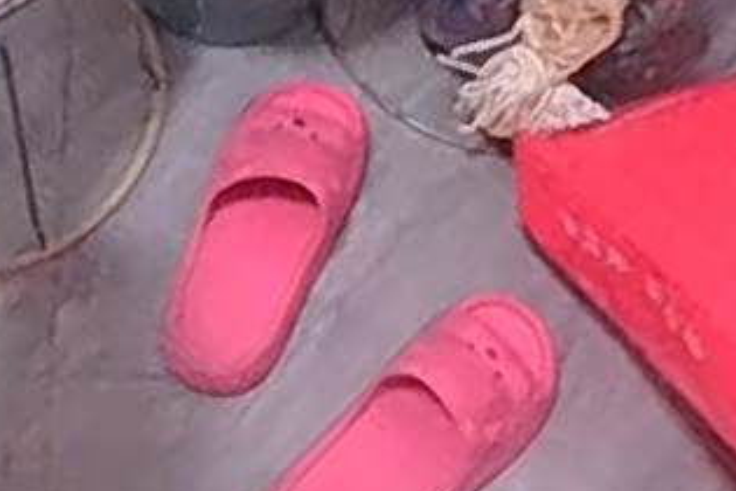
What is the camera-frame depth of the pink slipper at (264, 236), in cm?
108.0
